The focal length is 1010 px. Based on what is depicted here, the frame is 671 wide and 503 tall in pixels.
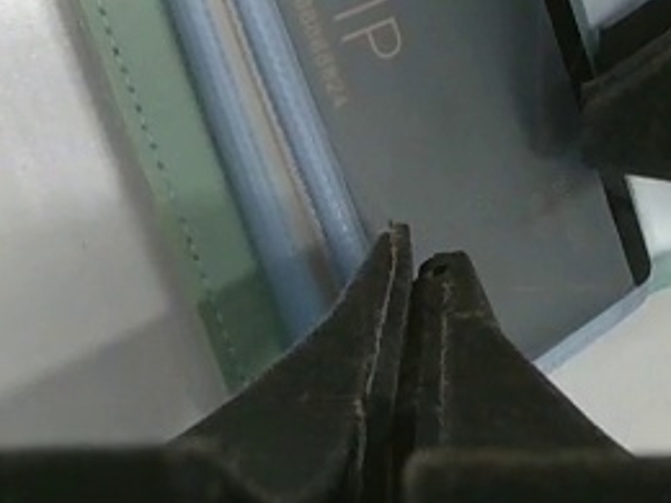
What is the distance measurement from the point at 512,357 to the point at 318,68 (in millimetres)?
69

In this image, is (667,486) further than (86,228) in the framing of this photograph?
No

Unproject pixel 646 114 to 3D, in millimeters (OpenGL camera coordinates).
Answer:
(50, 22, -156)

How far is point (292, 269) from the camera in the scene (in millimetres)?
158

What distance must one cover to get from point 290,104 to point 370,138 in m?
0.01

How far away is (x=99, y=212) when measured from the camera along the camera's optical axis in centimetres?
15.5

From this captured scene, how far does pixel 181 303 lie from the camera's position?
0.533ft

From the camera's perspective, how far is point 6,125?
14.8cm

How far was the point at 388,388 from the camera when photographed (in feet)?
0.31

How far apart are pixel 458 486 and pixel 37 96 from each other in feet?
0.42

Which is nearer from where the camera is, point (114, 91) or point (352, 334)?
point (352, 334)

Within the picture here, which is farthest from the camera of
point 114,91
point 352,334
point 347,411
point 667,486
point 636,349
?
point 636,349

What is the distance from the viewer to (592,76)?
0.18 m

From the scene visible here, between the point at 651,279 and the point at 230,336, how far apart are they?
0.08 metres

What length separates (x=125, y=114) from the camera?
5.91 inches

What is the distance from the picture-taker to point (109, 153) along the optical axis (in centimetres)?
15.5

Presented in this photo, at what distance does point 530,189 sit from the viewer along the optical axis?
173 mm

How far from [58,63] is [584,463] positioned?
131 millimetres

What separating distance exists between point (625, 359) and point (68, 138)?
119mm

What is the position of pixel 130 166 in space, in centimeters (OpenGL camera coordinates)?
(-3.0, 1.3, -15.6)

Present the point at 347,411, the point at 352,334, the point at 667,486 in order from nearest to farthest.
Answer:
the point at 667,486 < the point at 347,411 < the point at 352,334

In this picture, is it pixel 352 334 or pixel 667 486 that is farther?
pixel 352 334

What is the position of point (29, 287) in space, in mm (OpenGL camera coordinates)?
(-43, -5, -152)
